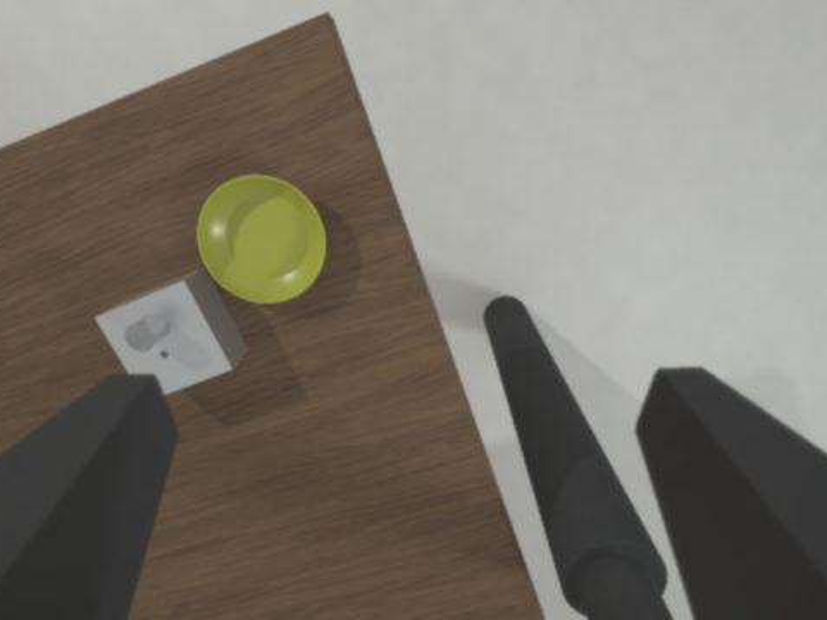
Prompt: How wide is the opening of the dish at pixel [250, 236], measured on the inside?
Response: 89 mm.

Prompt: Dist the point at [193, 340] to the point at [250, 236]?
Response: 85 mm.

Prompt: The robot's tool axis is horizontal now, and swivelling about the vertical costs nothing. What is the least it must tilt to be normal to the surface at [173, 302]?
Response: 90°.

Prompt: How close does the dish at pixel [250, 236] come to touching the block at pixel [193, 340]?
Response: 10 mm.

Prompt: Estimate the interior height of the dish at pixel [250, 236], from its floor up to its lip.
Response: 15 mm.

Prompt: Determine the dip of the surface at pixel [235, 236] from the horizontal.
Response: 1°.

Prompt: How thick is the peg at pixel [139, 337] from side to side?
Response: 21 mm.

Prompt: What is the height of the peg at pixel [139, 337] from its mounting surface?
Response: 23 mm.

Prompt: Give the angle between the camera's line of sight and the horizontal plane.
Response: 72°.

